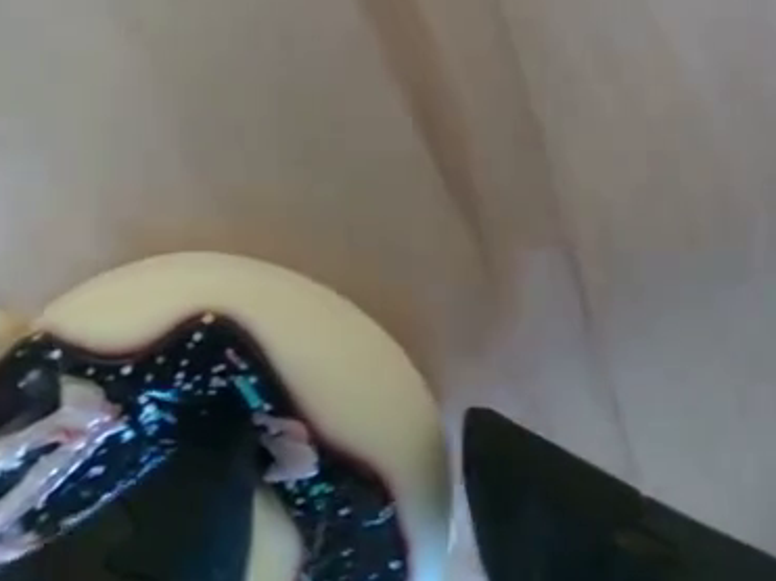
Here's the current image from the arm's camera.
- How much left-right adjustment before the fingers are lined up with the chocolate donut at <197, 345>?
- Something like 2.6cm to the left.
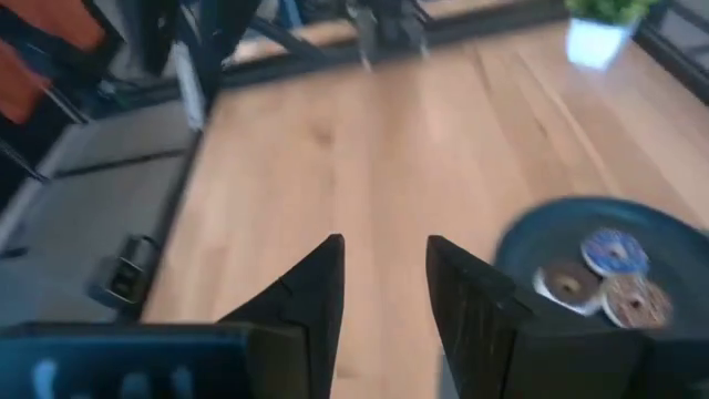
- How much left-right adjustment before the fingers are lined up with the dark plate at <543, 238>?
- Something like 18.2cm to the right.
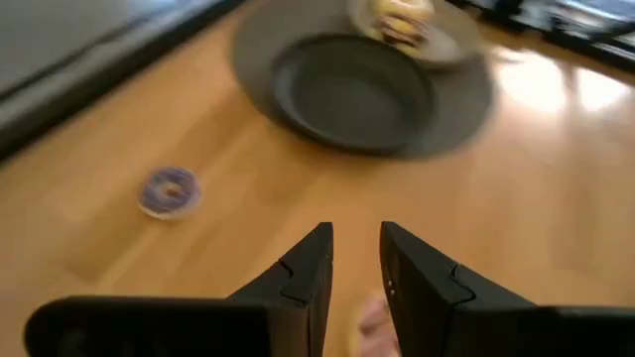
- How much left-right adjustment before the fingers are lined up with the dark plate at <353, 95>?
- Something like 3.0cm to the right.
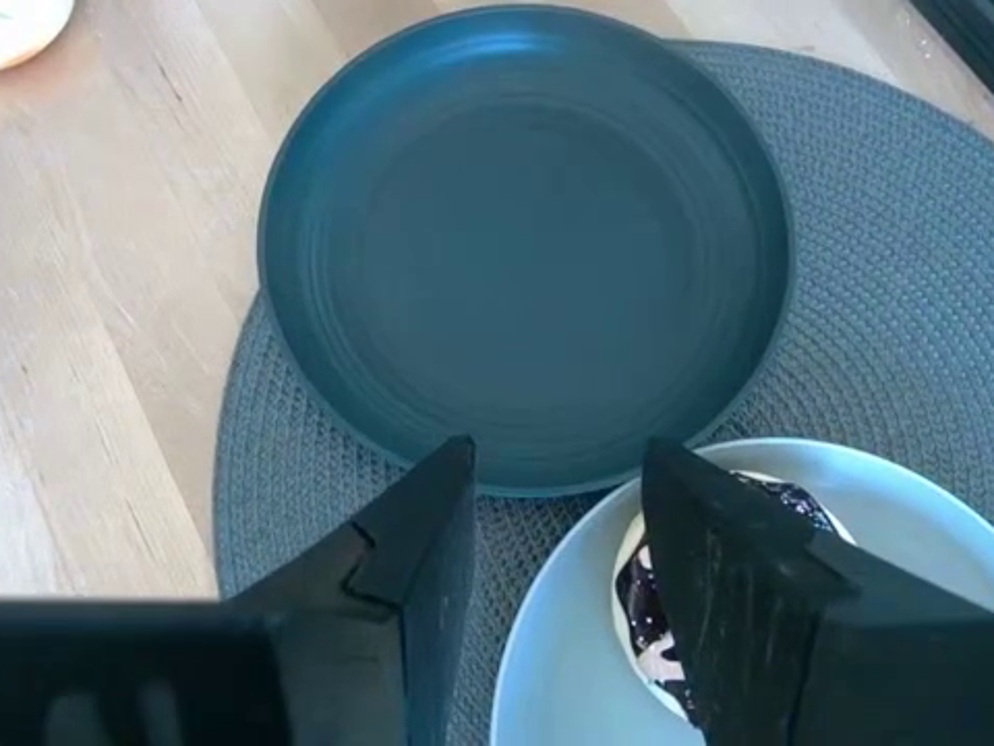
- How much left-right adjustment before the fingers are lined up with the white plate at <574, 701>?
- Something like 1.6cm to the right.
